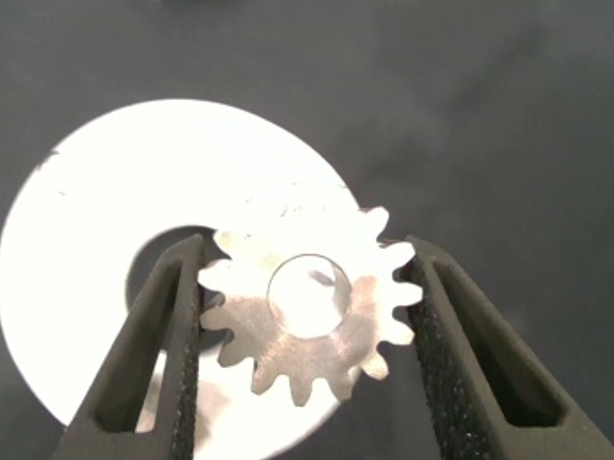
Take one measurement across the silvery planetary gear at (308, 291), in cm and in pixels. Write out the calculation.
Real span: about 3.1 cm
Edges: (297, 216), (323, 381)
Span in the image = sqrt((323 - 297)^2 + (381 - 216)^2) = 167 px
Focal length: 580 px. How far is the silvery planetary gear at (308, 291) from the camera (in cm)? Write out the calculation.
Distance from the camera = focal length * real span / span in the image = 580 * 3.1 / 167 = 10.8 cm
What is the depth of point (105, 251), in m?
0.21
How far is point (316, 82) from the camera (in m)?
0.21
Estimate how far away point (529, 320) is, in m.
0.22
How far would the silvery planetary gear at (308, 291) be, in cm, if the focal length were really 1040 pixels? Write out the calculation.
Distance from the camera = focal length * real span / span in the image = 1040 * 3.1 / 167 = 19.3 cm
